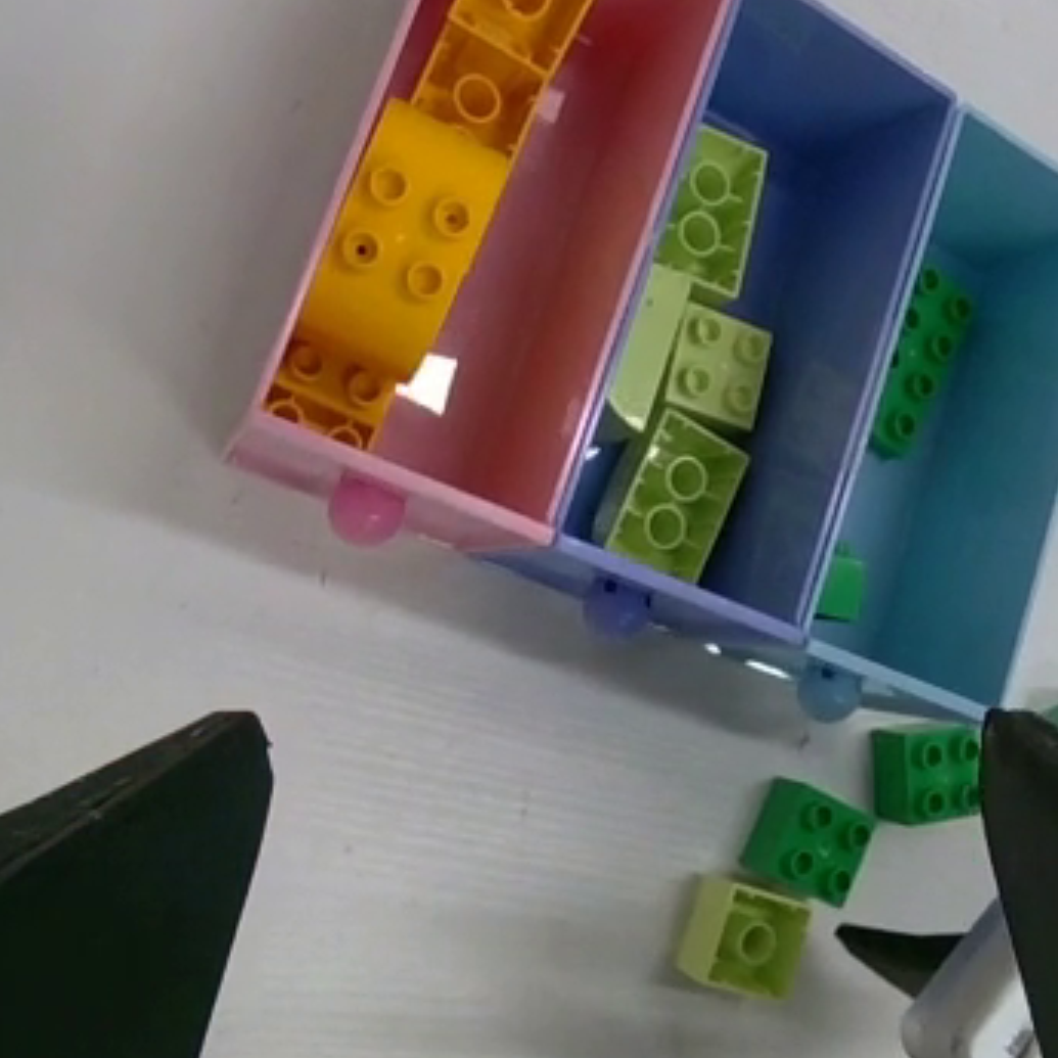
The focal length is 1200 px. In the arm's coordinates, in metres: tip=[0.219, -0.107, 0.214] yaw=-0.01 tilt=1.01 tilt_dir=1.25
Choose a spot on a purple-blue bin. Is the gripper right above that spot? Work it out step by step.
Purple-blue bin: pixel (838, 194)
Where the gripper would land: (318, 698)
Gap right in the picture ~ 0.153 m
Gap up in the picture ~ 0.158 m
Picture right, in the arm's axes = (cos(yaw), sin(yaw)) = (cos(-0.01), sin(-0.01)) = (1.000, -0.010)
Picture up, in the arm's axes = (-sin(yaw), cos(yaw)) = (0.010, 1.000)
Move = gap right * picture right + gap up * picture up = 0.153 * (1.000, -0.010) + 0.158 * (0.010, 1.000) = (0.155, 0.156) m
Target = tip + move = (0.219, -0.107) + (0.155, 0.156) = (0.374, 0.049) m
Distance to move = sqrt(0.155**2 + 0.156**2) = 0.220 m
Lined up (within 0.02 m)? 0.220 >= 0.02, so no
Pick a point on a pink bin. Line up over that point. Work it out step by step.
Pink bin: pixel (624, 56)
Where the gripper would land: (318, 698)
Gap right in the picture ~ 0.082 m
Gap up in the picture ~ 0.190 m
Picture right, in the arm's axes = (cos(yaw), sin(yaw)) = (cos(-0.01), sin(-0.01)) = (1.000, -0.010)
Picture up, in the arm's axes = (-sin(yaw), cos(yaw)) = (0.010, 1.000)
Move = gap right * picture right + gap up * picture up = 0.082 * (1.000, -0.010) + 0.190 * (0.010, 1.000) = (0.084, 0.189) m
Target = tip + move = (0.219, -0.107) + (0.084, 0.189) = (0.303, 0.082) m
Distance to move = sqrt(0.084**2 + 0.189**2) = 0.207 m
Lined up already (within 0.02 m)? 0.207 >= 0.02, so no
